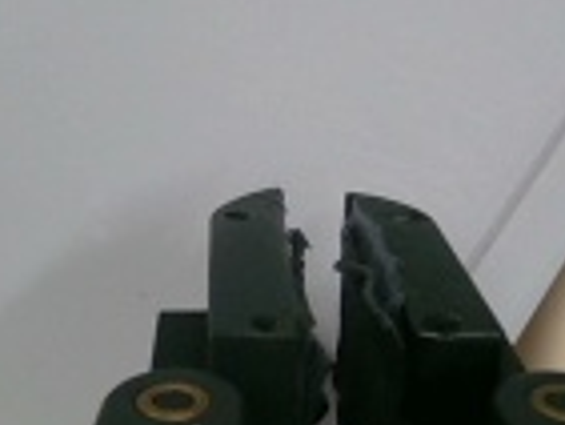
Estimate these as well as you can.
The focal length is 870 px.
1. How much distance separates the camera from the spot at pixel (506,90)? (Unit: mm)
132 mm.
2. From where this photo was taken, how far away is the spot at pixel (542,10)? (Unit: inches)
5.4 in.
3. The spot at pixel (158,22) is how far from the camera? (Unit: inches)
5.2 in.
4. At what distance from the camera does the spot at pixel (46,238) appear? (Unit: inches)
3.9 in.
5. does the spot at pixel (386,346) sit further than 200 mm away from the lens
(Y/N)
N.
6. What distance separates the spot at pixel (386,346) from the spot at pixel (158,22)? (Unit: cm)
7.1 cm.
